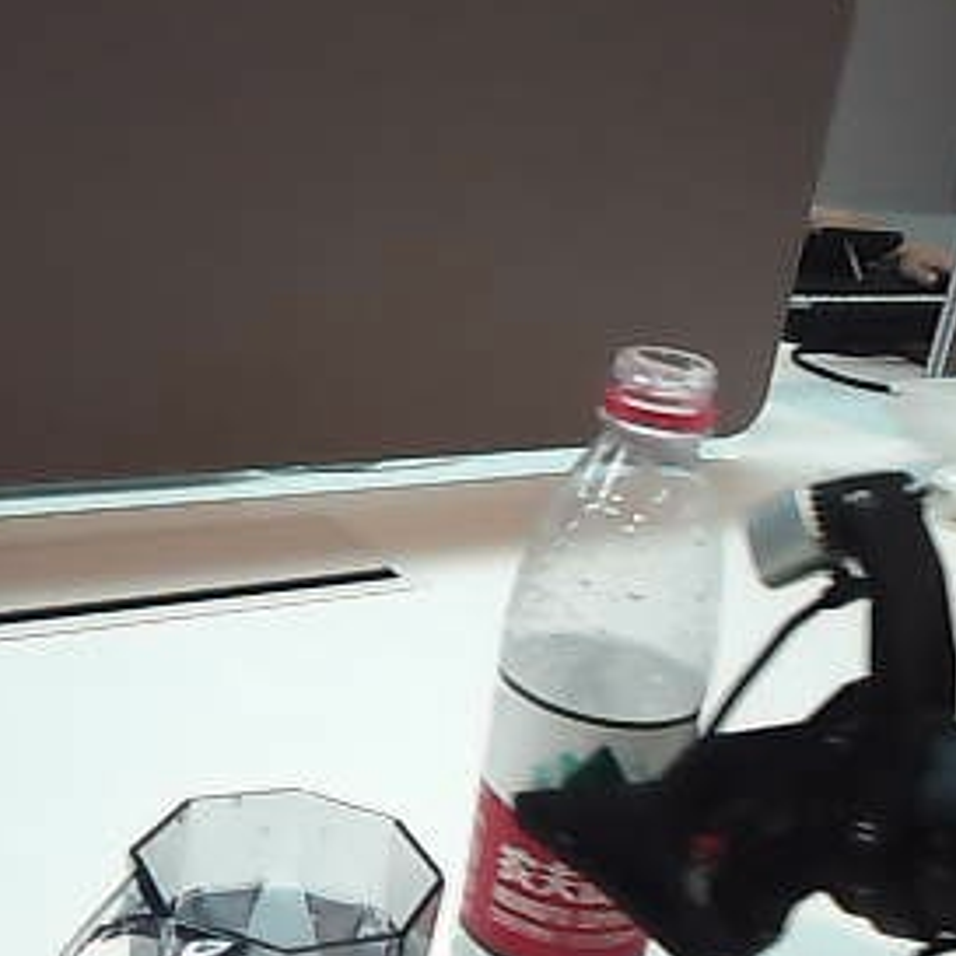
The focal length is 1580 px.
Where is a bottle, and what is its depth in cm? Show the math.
Pixel: (614, 611)
Edges: (500, 685), (696, 724)
Size in the image = √((696 - 500)² + (724 - 685)²) = 200 px
Actual size ≈ 6.0 cm
Depth = focal length · actual size / size in the image = 1580 · 6.0 / 200 = 47.4 cm
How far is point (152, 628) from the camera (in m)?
0.803
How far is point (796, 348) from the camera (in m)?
1.677
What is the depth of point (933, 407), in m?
1.193
